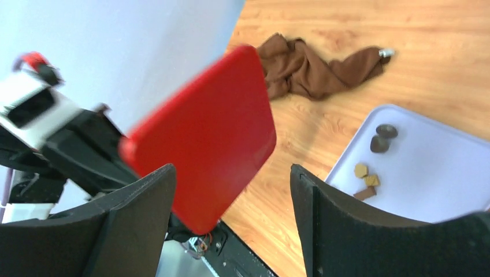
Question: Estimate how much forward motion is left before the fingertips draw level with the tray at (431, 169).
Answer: 6 inches from the fingertips.

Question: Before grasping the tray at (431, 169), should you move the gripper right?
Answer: Yes

